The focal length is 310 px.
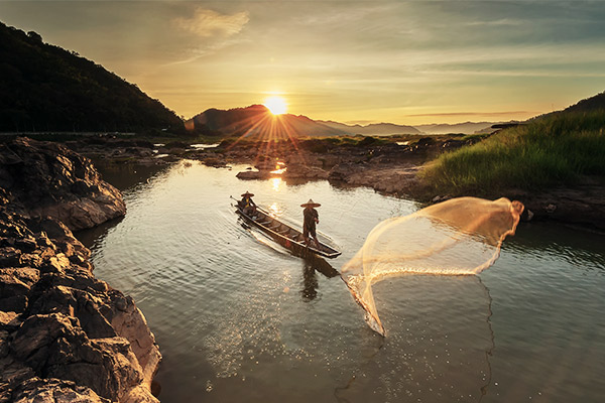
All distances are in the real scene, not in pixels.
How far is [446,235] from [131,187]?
35311 millimetres

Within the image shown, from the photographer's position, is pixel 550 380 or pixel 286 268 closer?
pixel 550 380

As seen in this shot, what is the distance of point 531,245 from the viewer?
1852cm

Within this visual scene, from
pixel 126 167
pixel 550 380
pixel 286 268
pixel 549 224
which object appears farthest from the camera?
pixel 126 167

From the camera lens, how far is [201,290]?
529 inches

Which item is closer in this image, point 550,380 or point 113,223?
point 550,380

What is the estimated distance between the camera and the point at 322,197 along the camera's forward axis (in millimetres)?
32812

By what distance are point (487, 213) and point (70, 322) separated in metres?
24.4

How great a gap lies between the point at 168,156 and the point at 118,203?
171ft

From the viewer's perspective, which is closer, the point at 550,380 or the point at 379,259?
the point at 550,380

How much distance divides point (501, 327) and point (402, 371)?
4548 millimetres

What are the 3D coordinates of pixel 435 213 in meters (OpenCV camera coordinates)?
(10.55, 0.92, 24.81)

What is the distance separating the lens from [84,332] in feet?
20.4

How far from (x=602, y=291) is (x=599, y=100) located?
6920 centimetres

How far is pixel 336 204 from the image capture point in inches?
1169

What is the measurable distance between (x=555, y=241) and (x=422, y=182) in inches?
577

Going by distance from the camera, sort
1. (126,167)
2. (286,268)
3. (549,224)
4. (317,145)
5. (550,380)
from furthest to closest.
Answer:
(317,145) → (126,167) → (549,224) → (286,268) → (550,380)

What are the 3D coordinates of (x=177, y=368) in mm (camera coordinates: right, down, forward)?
(-3561, 4772, 8914)

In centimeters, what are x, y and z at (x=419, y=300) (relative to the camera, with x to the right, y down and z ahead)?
(464, 392, 1231)

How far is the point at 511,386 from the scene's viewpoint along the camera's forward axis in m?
8.13

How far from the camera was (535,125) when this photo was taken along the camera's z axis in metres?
29.1

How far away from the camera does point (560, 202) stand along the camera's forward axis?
22547 mm

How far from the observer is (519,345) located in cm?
983
